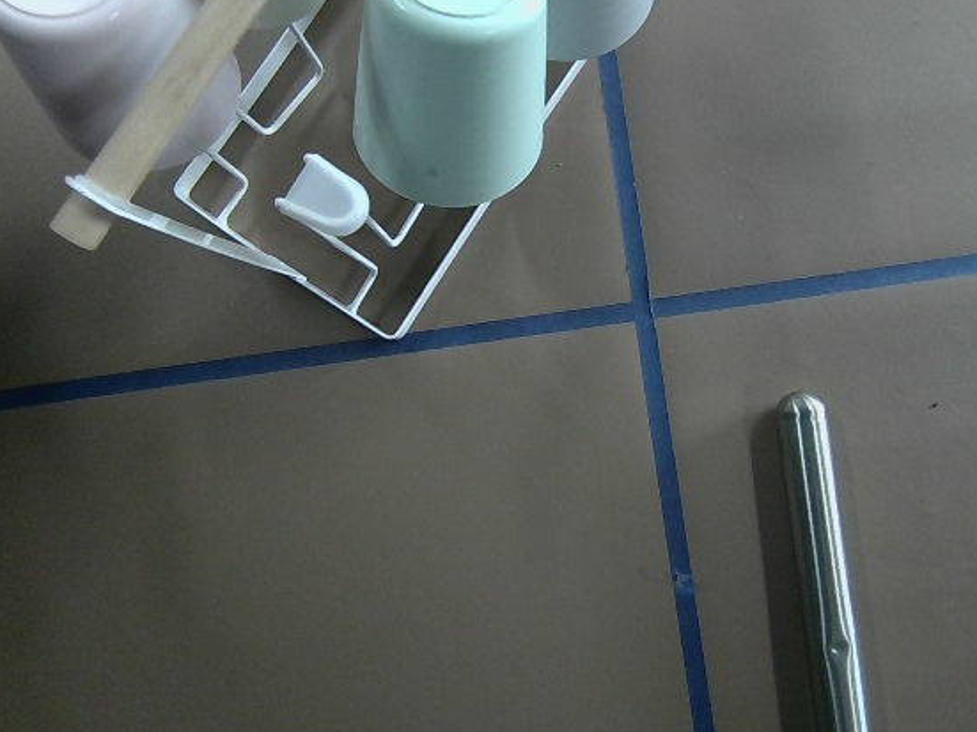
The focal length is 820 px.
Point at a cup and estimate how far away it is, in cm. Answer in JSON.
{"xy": [449, 101], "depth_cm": 27.2}
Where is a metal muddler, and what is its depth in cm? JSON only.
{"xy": [804, 431], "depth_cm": 38.7}
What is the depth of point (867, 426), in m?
0.405
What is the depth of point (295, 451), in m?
0.402
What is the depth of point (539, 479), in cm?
40.2
